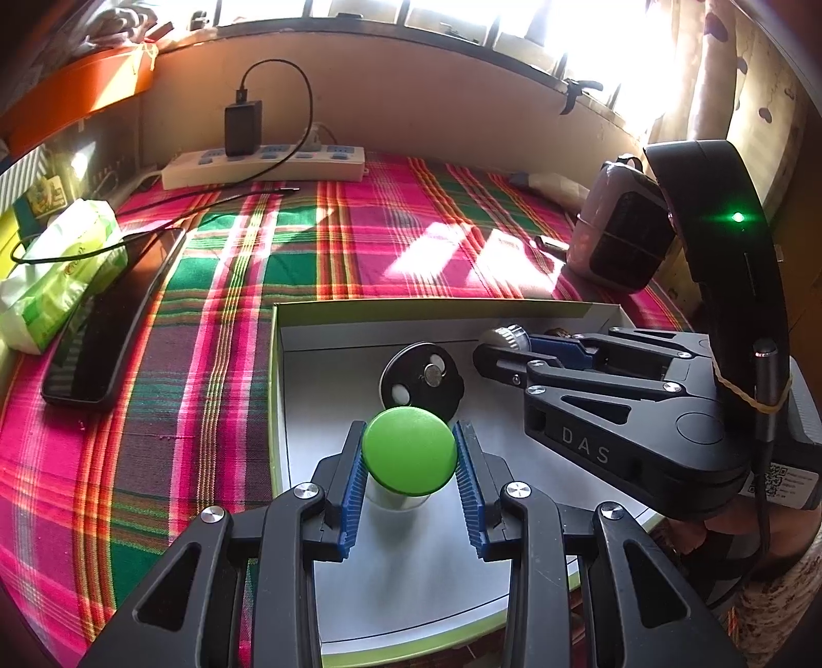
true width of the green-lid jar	32 mm
